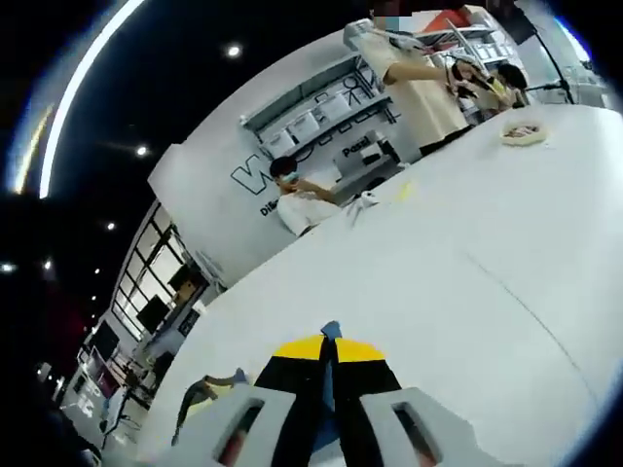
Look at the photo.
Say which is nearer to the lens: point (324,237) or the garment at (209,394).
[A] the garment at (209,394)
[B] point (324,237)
[A] the garment at (209,394)
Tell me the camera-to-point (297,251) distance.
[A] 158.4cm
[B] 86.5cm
[B] 86.5cm
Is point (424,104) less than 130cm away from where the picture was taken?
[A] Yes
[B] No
[A] Yes
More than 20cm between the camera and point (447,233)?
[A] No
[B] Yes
[B] Yes
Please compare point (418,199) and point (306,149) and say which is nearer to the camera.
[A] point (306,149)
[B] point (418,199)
[B] point (418,199)
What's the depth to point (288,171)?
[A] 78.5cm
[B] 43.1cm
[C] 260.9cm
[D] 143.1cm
[D] 143.1cm
